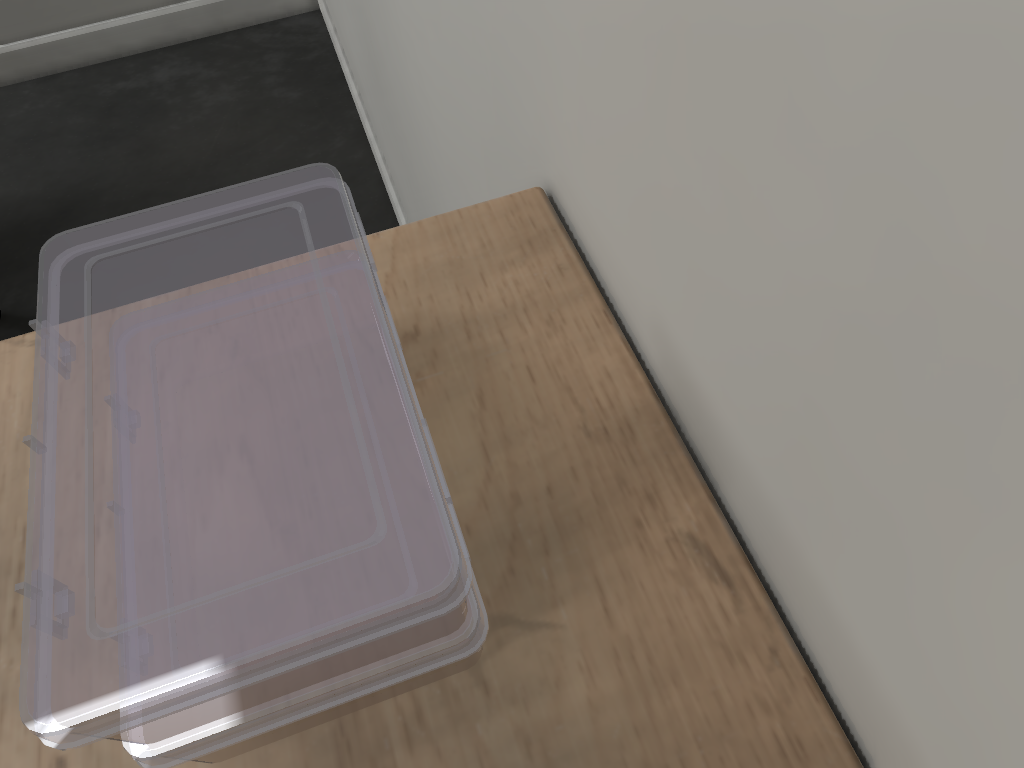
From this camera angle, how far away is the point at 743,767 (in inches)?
8.20

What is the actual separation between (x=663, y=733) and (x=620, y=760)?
1.5cm

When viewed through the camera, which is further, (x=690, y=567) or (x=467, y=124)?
(x=467, y=124)

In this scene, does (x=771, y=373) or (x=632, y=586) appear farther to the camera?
(x=632, y=586)

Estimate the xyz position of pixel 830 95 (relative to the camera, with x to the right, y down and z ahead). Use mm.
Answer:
(60, -55, 137)

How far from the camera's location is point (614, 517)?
0.253 m

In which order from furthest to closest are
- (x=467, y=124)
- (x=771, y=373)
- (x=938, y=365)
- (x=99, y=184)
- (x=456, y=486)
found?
(x=99, y=184) > (x=467, y=124) > (x=456, y=486) > (x=771, y=373) > (x=938, y=365)

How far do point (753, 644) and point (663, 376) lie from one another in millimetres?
100

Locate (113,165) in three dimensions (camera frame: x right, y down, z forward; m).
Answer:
(-0.989, -0.542, 1.786)

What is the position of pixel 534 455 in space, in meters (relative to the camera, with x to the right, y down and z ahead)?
(0.008, 0.027, 0.269)

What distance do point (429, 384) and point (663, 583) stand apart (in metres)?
0.118

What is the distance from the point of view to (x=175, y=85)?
1961mm

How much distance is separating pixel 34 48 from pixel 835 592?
8.047 feet

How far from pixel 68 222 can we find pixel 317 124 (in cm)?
62.7

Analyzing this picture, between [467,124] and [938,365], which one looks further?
[467,124]

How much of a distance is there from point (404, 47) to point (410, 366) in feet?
1.706

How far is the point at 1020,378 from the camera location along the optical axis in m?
0.115

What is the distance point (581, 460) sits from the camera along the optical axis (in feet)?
0.875

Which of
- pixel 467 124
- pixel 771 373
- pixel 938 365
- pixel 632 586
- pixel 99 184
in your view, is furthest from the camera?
pixel 99 184

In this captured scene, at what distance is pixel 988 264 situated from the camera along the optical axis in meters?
0.114

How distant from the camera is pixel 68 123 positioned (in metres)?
1.897

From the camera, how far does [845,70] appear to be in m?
0.131

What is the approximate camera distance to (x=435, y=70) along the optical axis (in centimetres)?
56.6
